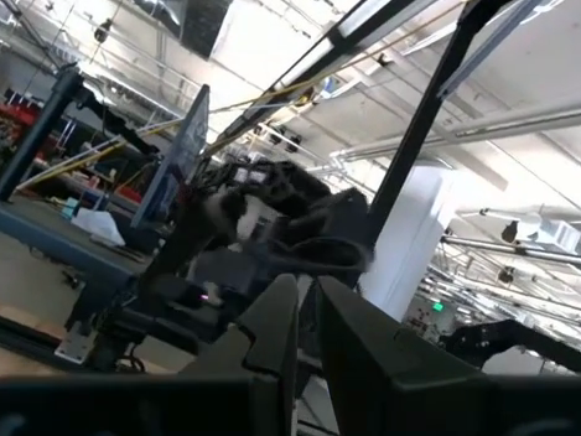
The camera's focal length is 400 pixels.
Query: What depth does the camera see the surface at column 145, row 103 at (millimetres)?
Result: 4681 millimetres
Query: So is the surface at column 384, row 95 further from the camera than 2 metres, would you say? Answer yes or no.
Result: yes
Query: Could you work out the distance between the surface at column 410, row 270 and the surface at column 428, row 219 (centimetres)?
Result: 54.6 centimetres
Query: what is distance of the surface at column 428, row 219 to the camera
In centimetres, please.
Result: 414.4 centimetres
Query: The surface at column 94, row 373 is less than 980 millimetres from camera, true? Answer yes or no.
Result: yes
